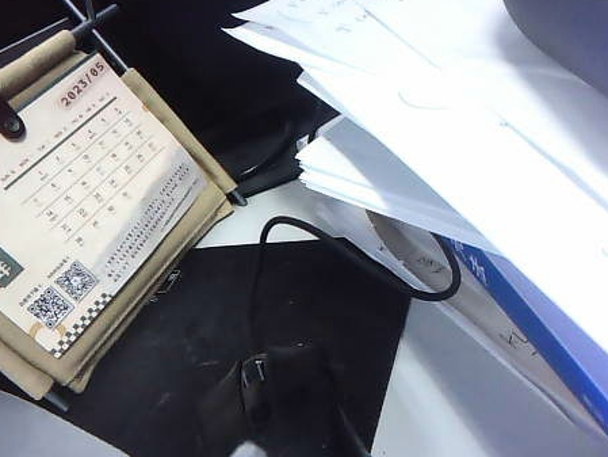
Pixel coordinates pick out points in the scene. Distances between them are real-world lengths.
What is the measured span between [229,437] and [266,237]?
183mm

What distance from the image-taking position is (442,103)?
21.7cm

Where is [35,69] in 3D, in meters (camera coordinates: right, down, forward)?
(-0.163, -0.096, 0.371)

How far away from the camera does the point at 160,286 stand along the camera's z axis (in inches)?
15.58

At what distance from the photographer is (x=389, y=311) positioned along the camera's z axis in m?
0.312

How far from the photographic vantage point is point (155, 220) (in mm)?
394

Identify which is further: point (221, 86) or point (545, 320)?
point (221, 86)

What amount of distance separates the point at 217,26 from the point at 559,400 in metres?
0.336

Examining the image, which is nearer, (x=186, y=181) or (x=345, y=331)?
(x=345, y=331)

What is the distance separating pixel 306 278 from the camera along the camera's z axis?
1.159 ft

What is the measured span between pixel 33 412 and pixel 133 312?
3.14 inches

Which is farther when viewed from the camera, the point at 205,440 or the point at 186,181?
the point at 186,181

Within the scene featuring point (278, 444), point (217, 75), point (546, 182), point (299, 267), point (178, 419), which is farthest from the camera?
point (217, 75)

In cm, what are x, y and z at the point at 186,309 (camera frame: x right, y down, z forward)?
(-7.1, 4.9, 36.9)

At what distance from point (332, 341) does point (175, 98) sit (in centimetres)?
25.9

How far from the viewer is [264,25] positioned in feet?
1.099

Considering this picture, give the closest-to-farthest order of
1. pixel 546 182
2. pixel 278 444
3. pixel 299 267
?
pixel 546 182 → pixel 278 444 → pixel 299 267

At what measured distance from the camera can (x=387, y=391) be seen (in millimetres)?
274

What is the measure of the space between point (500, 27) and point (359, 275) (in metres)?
0.152

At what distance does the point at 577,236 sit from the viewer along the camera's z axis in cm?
15.2

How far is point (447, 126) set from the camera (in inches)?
8.09

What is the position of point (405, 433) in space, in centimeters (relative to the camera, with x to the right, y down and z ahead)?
(4.2, 8.4, 25.4)
